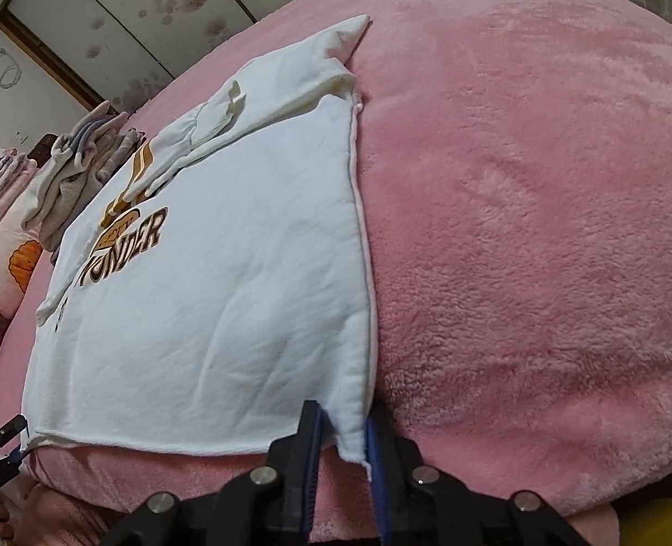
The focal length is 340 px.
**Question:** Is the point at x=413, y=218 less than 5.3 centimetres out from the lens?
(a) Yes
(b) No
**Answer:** b

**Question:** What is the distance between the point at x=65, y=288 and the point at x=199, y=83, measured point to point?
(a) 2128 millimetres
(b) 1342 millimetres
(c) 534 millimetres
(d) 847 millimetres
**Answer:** c

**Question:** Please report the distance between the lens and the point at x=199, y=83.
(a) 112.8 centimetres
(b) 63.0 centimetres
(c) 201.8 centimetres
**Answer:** b

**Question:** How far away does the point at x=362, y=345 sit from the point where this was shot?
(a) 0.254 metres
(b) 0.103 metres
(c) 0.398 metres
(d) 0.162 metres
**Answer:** b

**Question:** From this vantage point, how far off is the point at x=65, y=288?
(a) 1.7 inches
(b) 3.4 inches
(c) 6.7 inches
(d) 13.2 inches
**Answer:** d

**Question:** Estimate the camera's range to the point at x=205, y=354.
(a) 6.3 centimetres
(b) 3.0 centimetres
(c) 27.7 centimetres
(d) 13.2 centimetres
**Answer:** d

